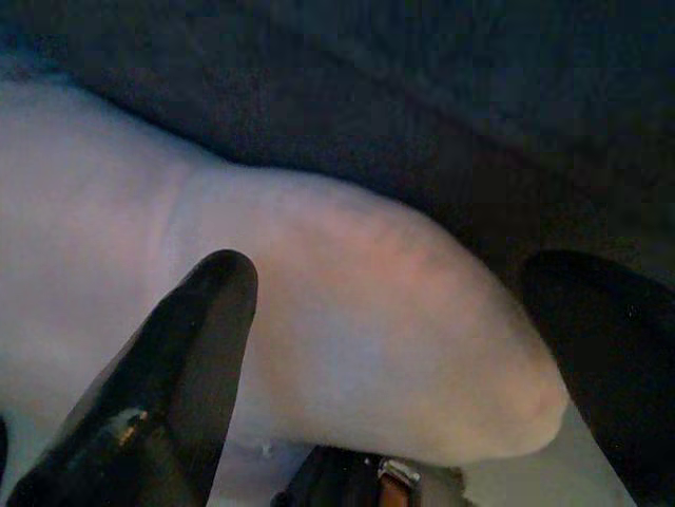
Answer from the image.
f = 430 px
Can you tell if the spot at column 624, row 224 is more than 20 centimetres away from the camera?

Nope.

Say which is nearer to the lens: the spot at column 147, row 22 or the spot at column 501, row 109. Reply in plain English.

Pretty sure it's the spot at column 501, row 109.

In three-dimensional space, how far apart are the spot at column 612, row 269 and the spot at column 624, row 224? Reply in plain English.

They're about 1.9 centimetres apart.

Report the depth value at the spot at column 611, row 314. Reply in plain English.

Around 7.4 centimetres.

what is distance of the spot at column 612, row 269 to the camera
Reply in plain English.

Depth: 8.1 centimetres.

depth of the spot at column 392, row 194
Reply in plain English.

Looks like 10.9 centimetres.

